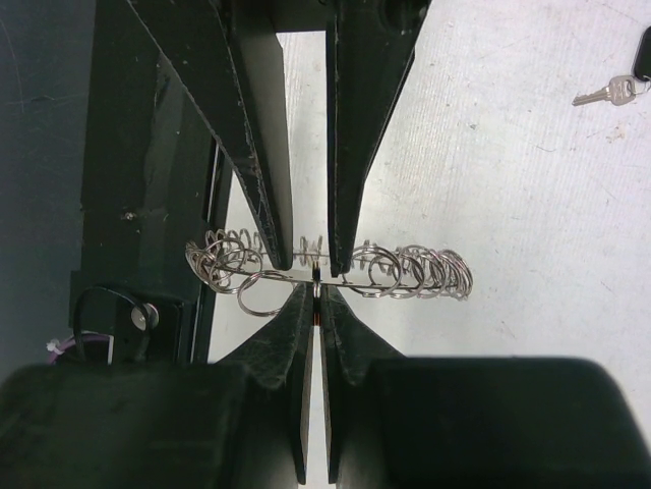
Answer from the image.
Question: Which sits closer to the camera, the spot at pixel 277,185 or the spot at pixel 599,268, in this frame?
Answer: The spot at pixel 277,185

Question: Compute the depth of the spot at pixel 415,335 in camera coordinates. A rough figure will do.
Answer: 40 cm

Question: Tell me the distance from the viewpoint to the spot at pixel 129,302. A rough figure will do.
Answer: 42 cm

